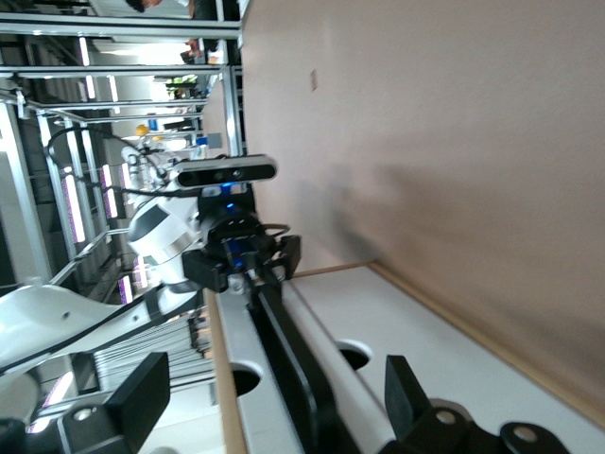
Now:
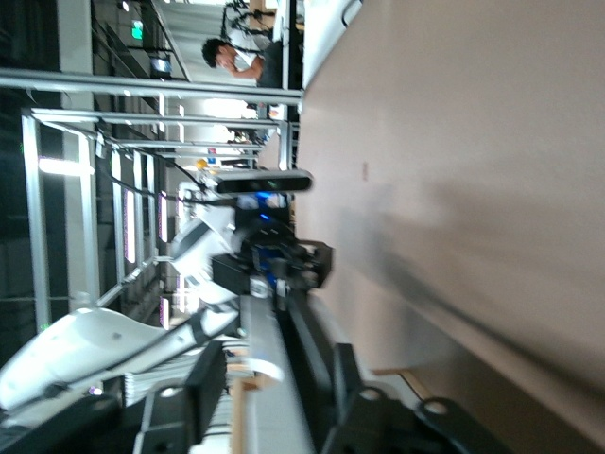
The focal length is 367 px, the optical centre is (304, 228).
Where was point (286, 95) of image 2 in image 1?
[223, 27]
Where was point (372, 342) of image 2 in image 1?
[337, 246]
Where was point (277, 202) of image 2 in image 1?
moved
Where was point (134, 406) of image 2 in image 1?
on the gripper
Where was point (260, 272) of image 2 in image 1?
moved
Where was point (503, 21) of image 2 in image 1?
out of view
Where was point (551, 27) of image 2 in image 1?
out of view
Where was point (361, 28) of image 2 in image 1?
out of view
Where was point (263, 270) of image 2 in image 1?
moved
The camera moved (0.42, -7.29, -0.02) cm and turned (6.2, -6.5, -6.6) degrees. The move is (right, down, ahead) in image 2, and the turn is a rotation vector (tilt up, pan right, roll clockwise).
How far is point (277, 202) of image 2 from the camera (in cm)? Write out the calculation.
Match in image 1: it moved, so can't triangulate
Depth by eye ≈ 37.5 cm
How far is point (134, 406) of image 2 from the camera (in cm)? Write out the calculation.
Match in image 1: it moves with the camera, so can't triangulate
Depth by eye ≈ 11.5 cm
